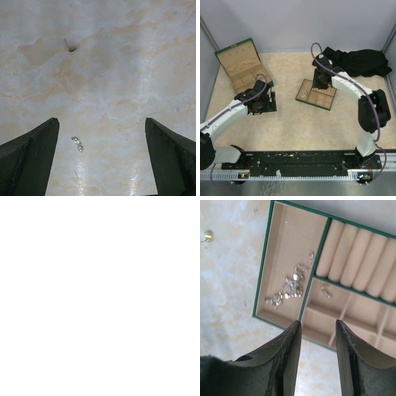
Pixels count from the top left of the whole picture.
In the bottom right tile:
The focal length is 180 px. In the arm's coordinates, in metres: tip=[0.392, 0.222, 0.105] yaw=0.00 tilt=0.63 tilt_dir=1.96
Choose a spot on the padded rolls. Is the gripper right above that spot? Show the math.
Padded rolls: pixel (378, 270)
Where the gripper would land: (336, 297)
Error right in the image ≈ 0.047 m
Error up in the image ≈ 0.039 m
Image right, in the arm's axes = (cos(yaw), sin(yaw)) = (cos(0.00), sin(0.00)) = (1.000, 0.000)
Image up, in the arm's axes = (-sin(yaw), cos(yaw)) = (0.000, 1.000)
Move = error right × image right + error up × image up = 0.047 × (1.000, 0.000) + 0.039 × (0.000, 1.000) = (0.047, 0.039) m
Target = tip + move = (0.392, 0.222) + (0.047, 0.039) = (0.439, 0.261) m
Length of the move = √(0.047² + 0.039²) = 0.061 m
Lined up (within 0.02 m)? 0.061 ≥ 0.02, so no
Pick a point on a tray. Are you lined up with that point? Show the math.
Tray: pixel (263, 261)
Where the gripper would land: (336, 297)
Error right in the image ≈ -0.089 m
Error up in the image ≈ 0.044 m
Image right, in the arm's axes = (cos(yaw), sin(yaw)) = (cos(0.00), sin(0.00)) = (1.000, 0.000)
Image up, in the arm's axes = (-sin(yaw), cos(yaw)) = (0.000, 1.000)
Move = error right × image right + error up × image up = -0.089 × (1.000, 0.000) + 0.044 × (0.000, 1.000) = (-0.089, 0.044) m
Target = tip + move = (0.392, 0.222) + (-0.089, 0.044) = (0.303, 0.266) m
Length of the move = √((-0.089)² + 0.044²) = 0.099 m
Lined up (within 0.02 m)? 0.099 ≥ 0.02, so no
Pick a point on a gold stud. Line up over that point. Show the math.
Gold stud: pixel (207, 236)
Where the gripper would land: (336, 297)
Error right in the image ≈ -0.186 m
Error up in the image ≈ 0.075 m
Image right, in the arm's axes = (cos(yaw), sin(yaw)) = (cos(0.00), sin(0.00)) = (1.000, 0.000)
Image up, in the arm's axes = (-sin(yaw), cos(yaw)) = (0.000, 1.000)
Move = error right × image right + error up × image up = -0.186 × (1.000, 0.000) + 0.075 × (0.000, 1.000) = (-0.186, 0.075) m
Target = tip + move = (0.392, 0.222) + (-0.186, 0.075) = (0.206, 0.297) m
Length of the move = √((-0.186)² + 0.075²) = 0.201 m
Lined up already (within 0.02 m)? 0.201 ≥ 0.02, so no
